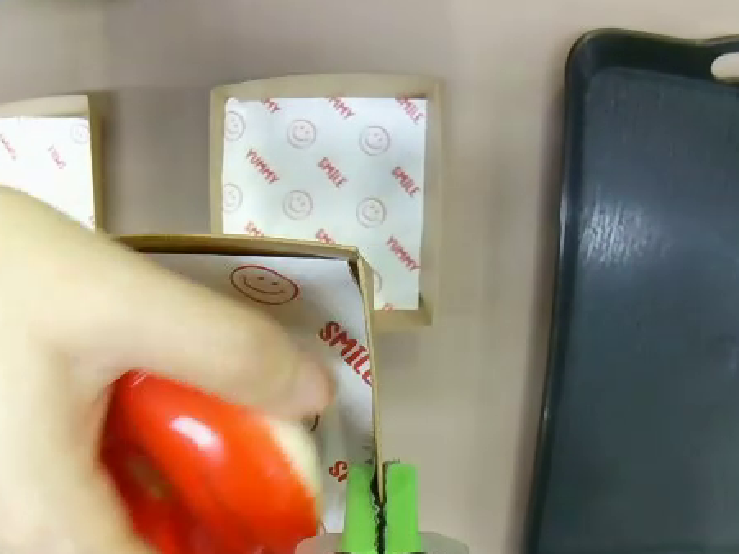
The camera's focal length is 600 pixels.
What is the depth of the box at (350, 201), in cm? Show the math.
Physical size ≈ 14.0 cm
Edges: (209, 198), (439, 203)
Size in the image = √((439 − 209)² + (203 − 198)²) = 230 px
Distance from the camera = focal length × physical size / size in the image = 600 × 14.0 / 230 = 36.5 cm
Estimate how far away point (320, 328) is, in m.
0.145
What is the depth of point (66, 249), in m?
0.112
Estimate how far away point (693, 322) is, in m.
0.354
